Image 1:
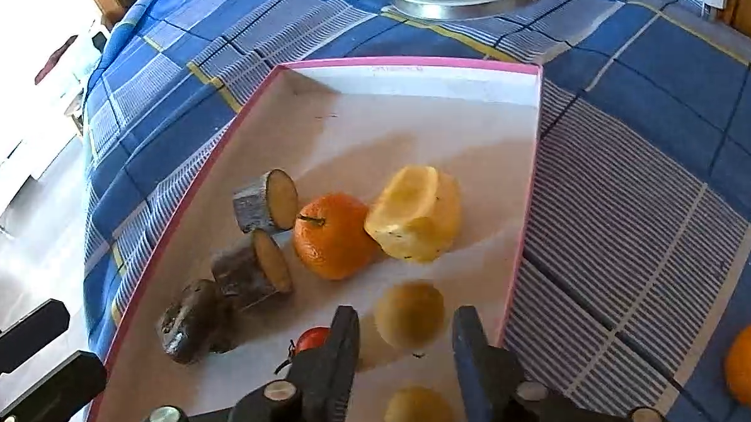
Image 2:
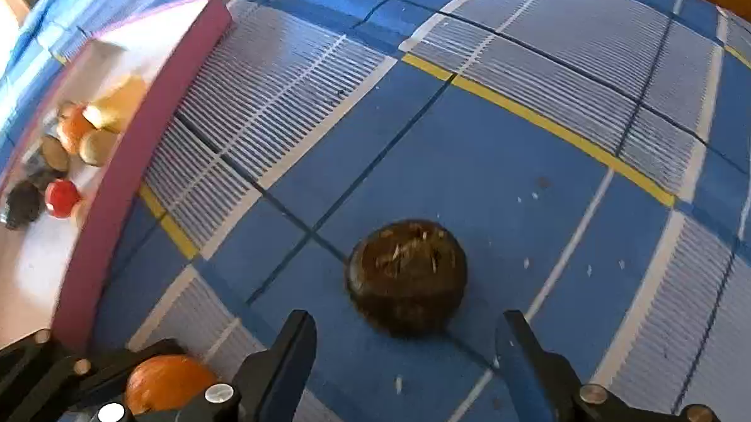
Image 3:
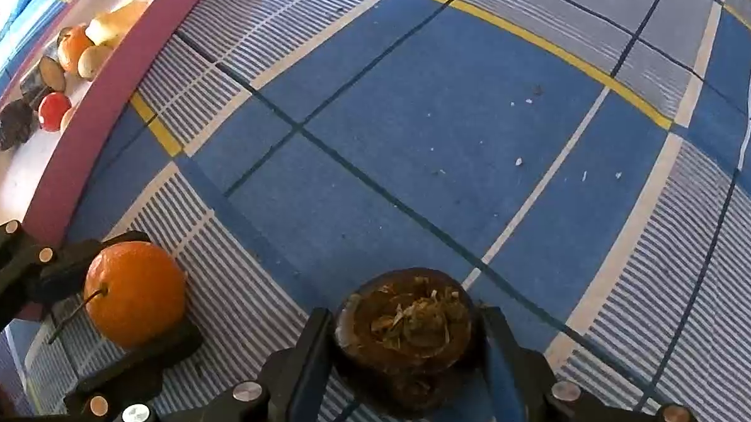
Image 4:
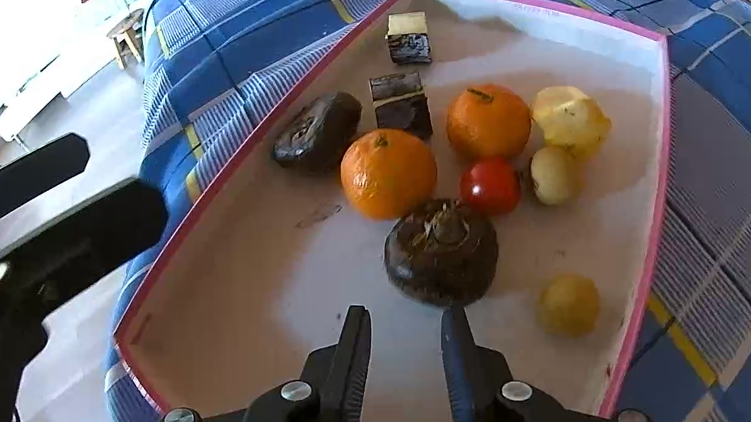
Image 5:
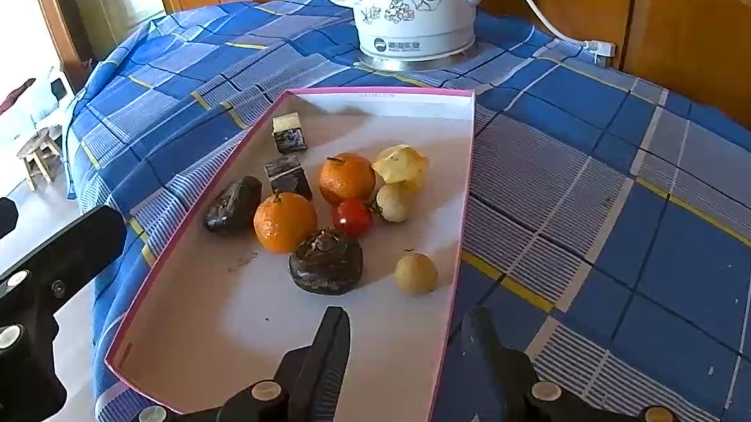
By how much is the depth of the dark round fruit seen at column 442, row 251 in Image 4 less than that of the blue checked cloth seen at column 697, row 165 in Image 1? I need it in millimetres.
37 mm

